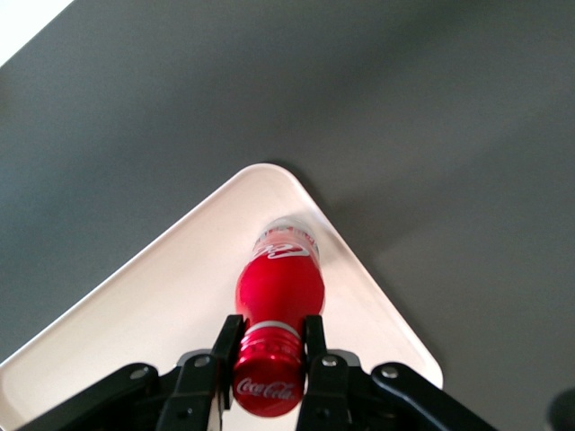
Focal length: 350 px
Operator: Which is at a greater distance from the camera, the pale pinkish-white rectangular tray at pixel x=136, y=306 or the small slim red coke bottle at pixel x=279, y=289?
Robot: The pale pinkish-white rectangular tray.
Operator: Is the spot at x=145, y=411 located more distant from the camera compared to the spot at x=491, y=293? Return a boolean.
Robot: False
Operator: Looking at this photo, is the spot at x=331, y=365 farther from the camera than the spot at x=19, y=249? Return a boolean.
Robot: False
